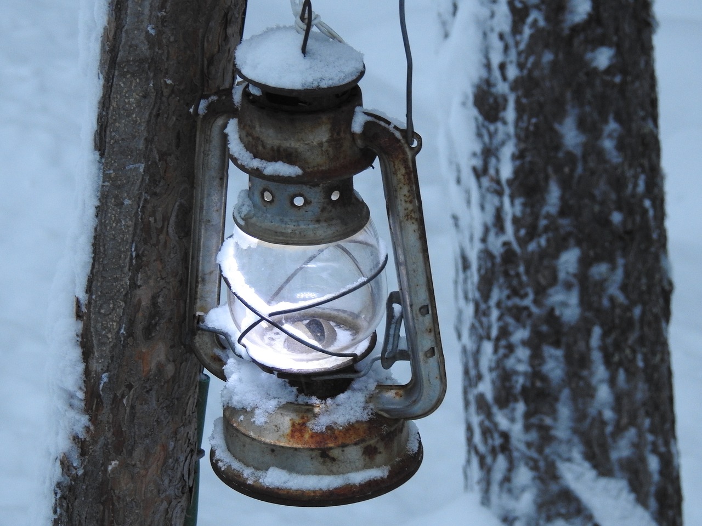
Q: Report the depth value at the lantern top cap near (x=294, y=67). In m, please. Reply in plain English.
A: Estimated at 0.697 metres.
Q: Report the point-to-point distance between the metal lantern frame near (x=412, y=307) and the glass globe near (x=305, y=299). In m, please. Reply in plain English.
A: Straight line: 0.073 metres.
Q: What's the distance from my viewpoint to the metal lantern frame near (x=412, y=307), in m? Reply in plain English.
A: 0.737 metres from the camera.
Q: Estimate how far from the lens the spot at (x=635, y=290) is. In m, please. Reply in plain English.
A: I'd say 0.795 metres.
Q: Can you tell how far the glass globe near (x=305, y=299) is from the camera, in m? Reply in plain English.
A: About 0.782 metres from the camera.
